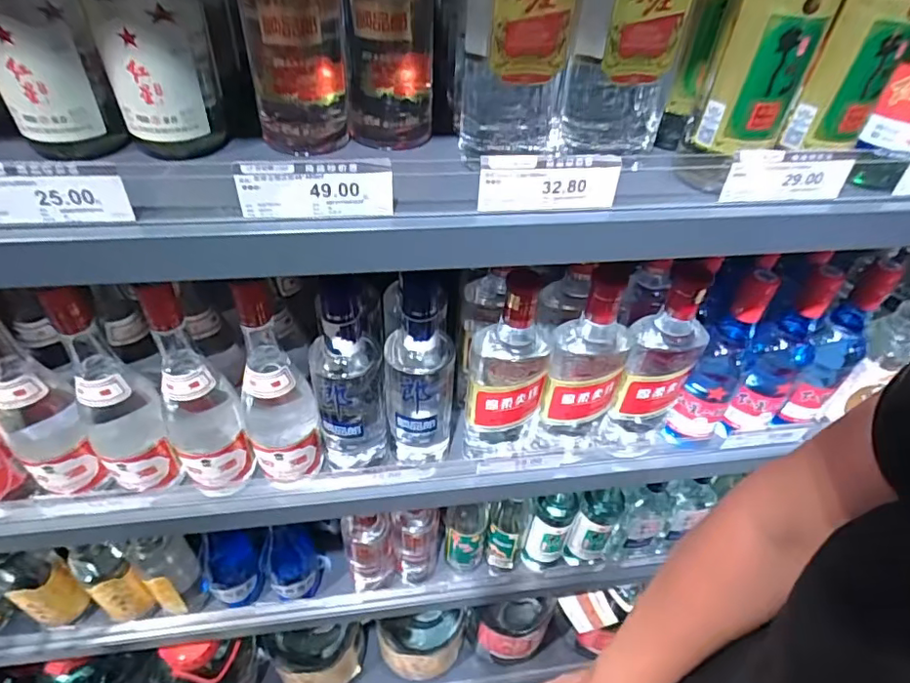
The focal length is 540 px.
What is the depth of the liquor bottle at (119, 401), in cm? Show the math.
Edge pixels: (76, 286), (149, 490)
Physical size ≈ 20.0 cm
Size in the image = sqrt((149 - 76)^2 + (490 - 286)^2) = 217 px
Depth = focal length * physical size / size in the image = 540 * 20.0 / 217 = 49.8 cm
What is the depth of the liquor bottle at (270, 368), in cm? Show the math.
Edge pixels: (263, 280), (289, 482)
Physical size ≈ 19.9 cm
Size in the image = sqrt((289 - 263)^2 + (482 - 280)^2) = 204 px
Depth = focal length * physical size / size in the image = 540 * 19.9 / 204 = 52.7 cm
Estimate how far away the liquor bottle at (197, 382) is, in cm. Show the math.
Edge pixels: (168, 283), (223, 495)
Physical size ≈ 20.8 cm
Size in the image = sqrt((223 - 168)^2 + (495 - 283)^2) = 219 px
Depth = focal length * physical size / size in the image = 540 * 20.8 / 219 = 51.3 cm
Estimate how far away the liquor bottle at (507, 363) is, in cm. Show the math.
Edge pixels: (514, 268), (502, 457)
Physical size ≈ 19.5 cm
Size in the image = sqrt((514 - 502)^2 + (457 - 268)^2) = 189 px
Depth = focal length * physical size / size in the image = 540 * 19.5 / 189 = 55.7 cm
